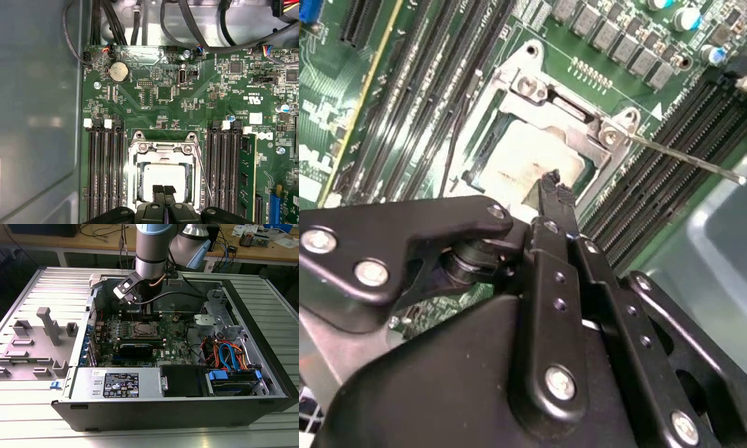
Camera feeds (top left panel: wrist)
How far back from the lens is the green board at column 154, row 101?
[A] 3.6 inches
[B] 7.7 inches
[B] 7.7 inches
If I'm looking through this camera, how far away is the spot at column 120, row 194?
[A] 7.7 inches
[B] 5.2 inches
[A] 7.7 inches
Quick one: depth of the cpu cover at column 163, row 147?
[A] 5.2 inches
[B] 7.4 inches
[B] 7.4 inches
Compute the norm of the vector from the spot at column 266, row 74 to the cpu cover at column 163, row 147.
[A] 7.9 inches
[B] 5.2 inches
[B] 5.2 inches
